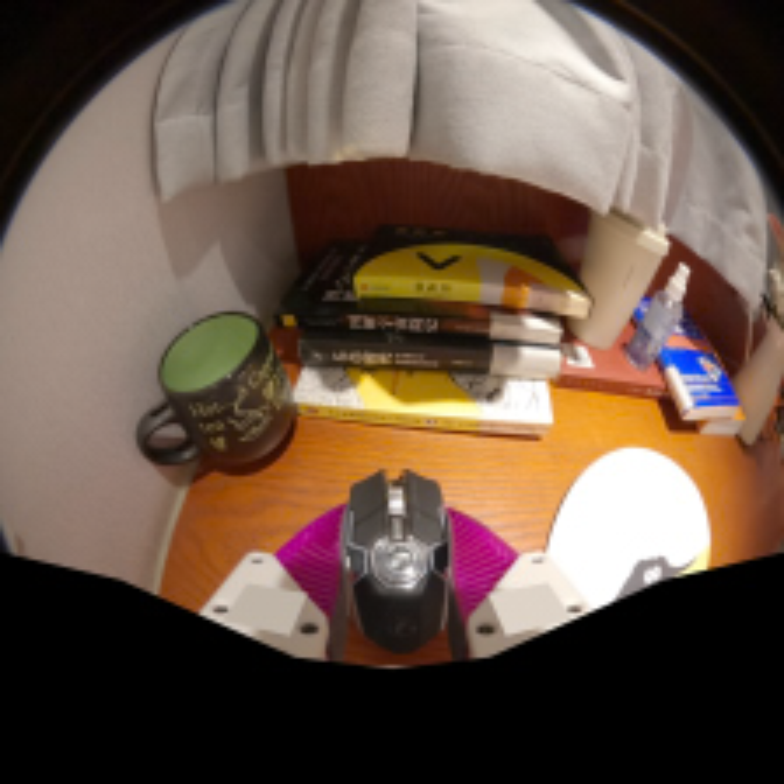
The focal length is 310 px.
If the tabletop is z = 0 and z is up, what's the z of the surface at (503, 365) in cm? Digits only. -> 4.4
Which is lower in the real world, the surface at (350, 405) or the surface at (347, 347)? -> surface at (350, 405)
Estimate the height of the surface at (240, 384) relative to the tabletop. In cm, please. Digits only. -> 9.0
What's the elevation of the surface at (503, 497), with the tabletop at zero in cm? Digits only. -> 0.0
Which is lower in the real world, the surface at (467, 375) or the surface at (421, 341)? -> surface at (467, 375)
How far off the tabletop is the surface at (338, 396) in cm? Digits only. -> 2.1
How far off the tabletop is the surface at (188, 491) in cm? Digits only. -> 0.0
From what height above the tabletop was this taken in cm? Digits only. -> 21.3
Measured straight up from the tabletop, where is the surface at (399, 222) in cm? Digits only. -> 9.0
